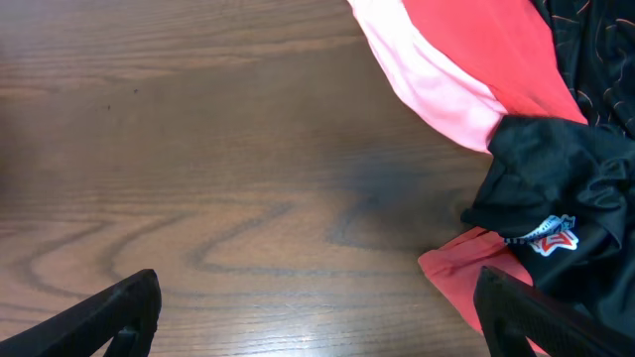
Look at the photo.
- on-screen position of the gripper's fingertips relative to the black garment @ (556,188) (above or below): below
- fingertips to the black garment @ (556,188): 26 centimetres
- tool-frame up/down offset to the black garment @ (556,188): 5 centimetres down
